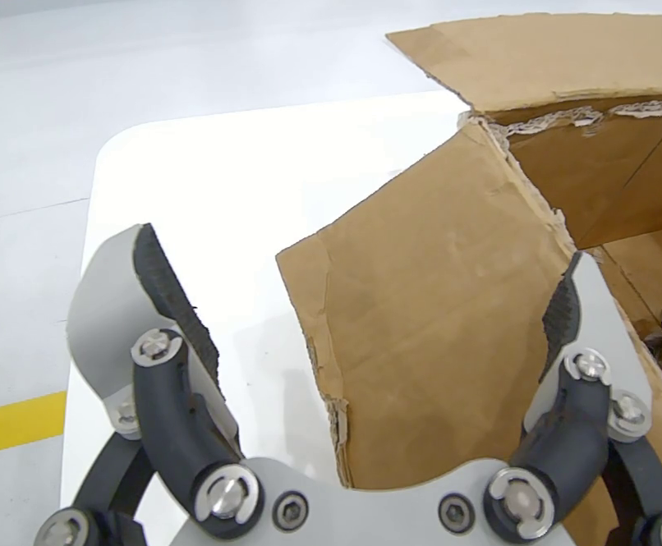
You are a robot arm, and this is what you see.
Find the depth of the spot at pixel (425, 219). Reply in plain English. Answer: It's roughly 14.8 cm from the lens.
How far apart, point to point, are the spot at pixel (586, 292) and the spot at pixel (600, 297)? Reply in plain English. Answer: About 0.4 cm apart.
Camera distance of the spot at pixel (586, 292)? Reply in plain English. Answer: Roughly 9.7 cm from the viewpoint.
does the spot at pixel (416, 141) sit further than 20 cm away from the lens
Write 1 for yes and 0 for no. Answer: 1
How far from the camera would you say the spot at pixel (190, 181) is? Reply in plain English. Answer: 35.4 cm or so.
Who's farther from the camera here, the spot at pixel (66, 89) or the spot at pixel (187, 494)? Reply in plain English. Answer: The spot at pixel (66, 89) sits farther back.
